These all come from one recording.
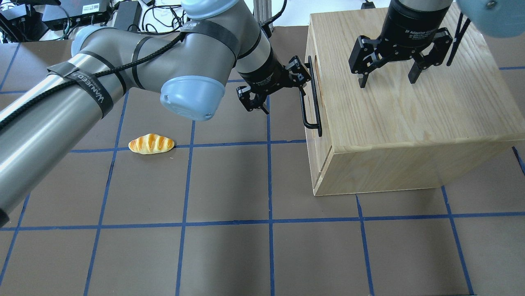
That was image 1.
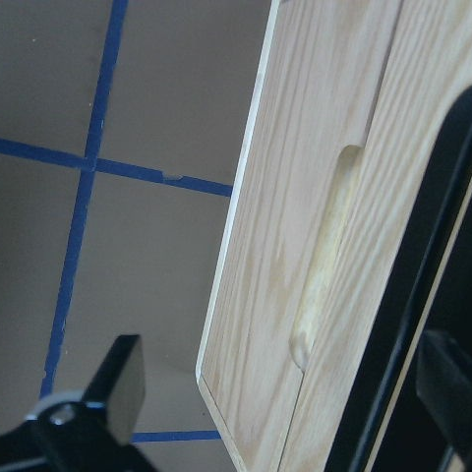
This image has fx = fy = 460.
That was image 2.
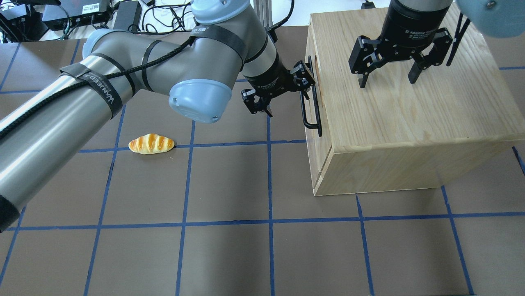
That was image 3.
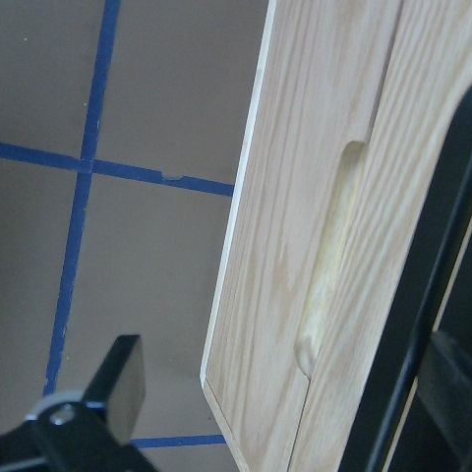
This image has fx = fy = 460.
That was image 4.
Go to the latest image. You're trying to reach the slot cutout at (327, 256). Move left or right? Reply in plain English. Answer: Right, as far as I can tell.
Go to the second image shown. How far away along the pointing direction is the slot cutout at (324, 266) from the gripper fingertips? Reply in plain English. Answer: Roughly 8.8 cm.
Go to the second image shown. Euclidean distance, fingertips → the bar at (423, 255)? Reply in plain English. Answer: Looks like 5.9 cm.
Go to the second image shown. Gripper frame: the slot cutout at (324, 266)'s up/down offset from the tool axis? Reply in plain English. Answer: 0.4 cm up relative to the gripper axis.
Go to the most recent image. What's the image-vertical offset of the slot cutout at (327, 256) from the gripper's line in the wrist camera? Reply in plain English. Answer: About 1.1 cm up.
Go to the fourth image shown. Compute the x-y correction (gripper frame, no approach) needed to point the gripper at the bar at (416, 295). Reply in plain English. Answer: 3.6 cm right and 2.8 cm up should do it.
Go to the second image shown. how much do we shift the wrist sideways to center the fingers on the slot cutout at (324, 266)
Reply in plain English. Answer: It's 2.7 cm right.
